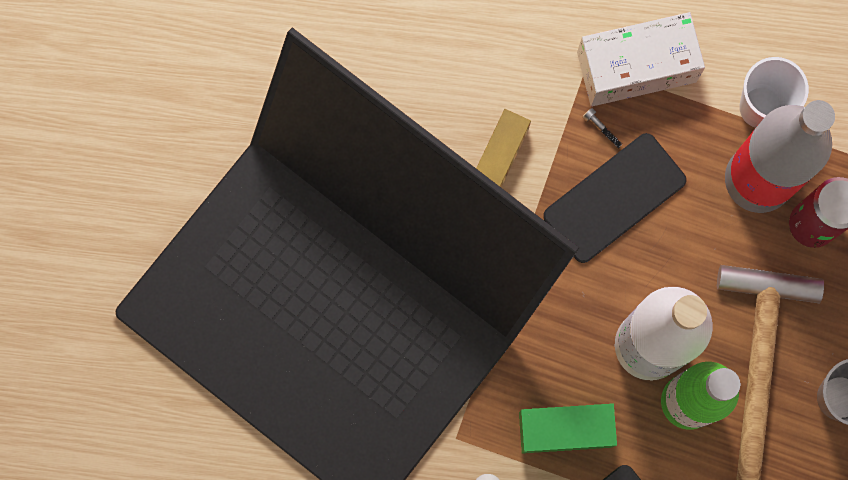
> dist pixel (91,18) to the phone near (616,196)? Report lengths in m.
0.61 m
> What's the camera's distance to the bolt near (601,127)? Report lengths in m.
1.97 m
> If I'm looking through this camera, how far away is pixel (406,302)? Report lengths in m.
1.94 m
> Let me check the distance from the can near (821,214) to the bolt near (601,127). Report lengths in m.
0.27 m
> Length of the straight line joining the box near (640,59) and pixel (677,141)? Report lengths in m.
0.11 m
> Work out how far pixel (429,263) is from the camera's viewpoint. Report lengths in m.
1.92 m
> depth of the box near (640,59)
Report lengths in m.
1.93 m
